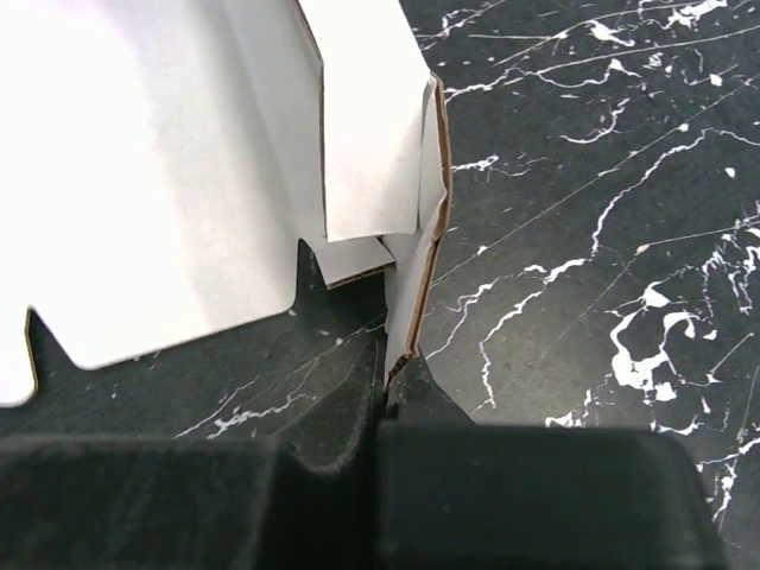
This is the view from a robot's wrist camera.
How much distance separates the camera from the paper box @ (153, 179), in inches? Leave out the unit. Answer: 6.5
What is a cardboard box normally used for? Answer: Holding or packing things
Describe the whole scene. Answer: A white cardboard box with open flaps sits on a black surface with white marble-like veins. Dark gripper fingers reach in from the bottom of the view, at the edge of one of the box's cardboard walls. The box's inside is white, and brown corrugated edges show where the card is cut.
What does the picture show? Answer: A dark gripper is at the edge of an open white cardboard box on a black marble-patterned surface.
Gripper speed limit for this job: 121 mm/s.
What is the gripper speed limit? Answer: 121 mm/s
